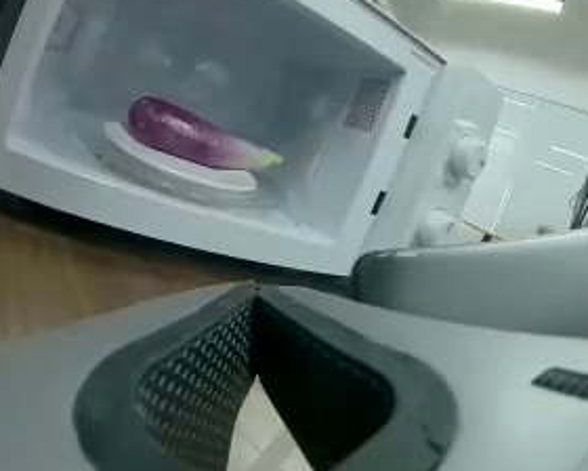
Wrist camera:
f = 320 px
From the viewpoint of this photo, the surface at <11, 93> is 5 in away.
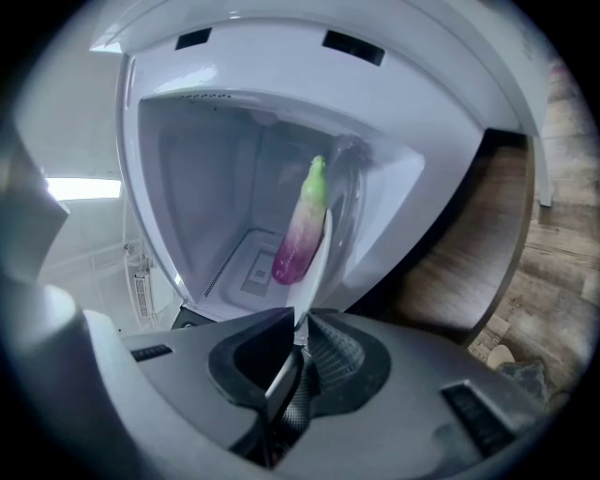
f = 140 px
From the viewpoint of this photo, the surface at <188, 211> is 6 in away.
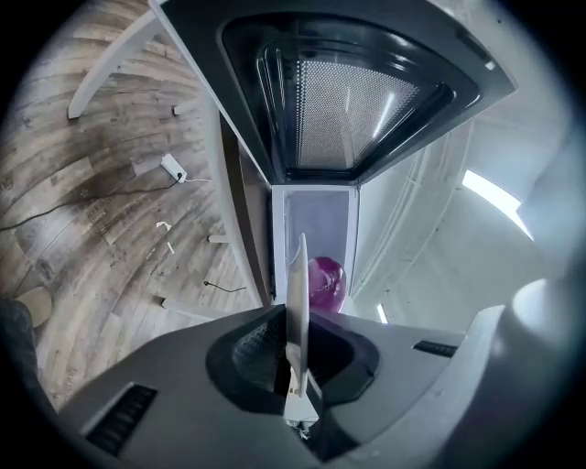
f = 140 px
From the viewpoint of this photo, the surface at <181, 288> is 32 in away.
